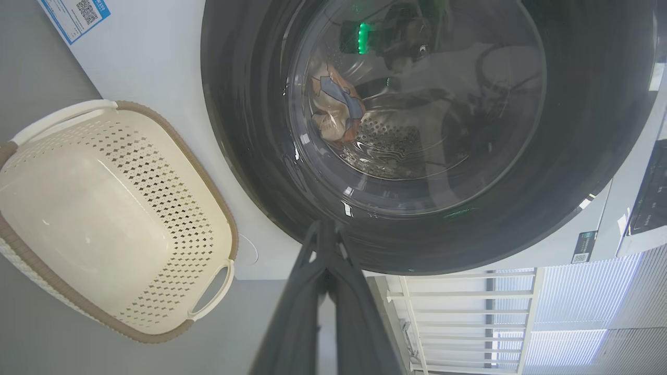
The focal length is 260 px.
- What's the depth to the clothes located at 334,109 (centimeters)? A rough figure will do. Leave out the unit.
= 38
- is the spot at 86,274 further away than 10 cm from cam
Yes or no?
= yes
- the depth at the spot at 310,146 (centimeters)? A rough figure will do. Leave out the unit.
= 37
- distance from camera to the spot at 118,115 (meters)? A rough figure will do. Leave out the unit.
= 0.30
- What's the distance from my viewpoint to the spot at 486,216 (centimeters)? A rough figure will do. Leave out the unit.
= 32
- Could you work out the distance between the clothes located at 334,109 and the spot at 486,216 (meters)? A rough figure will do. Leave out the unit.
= 0.25
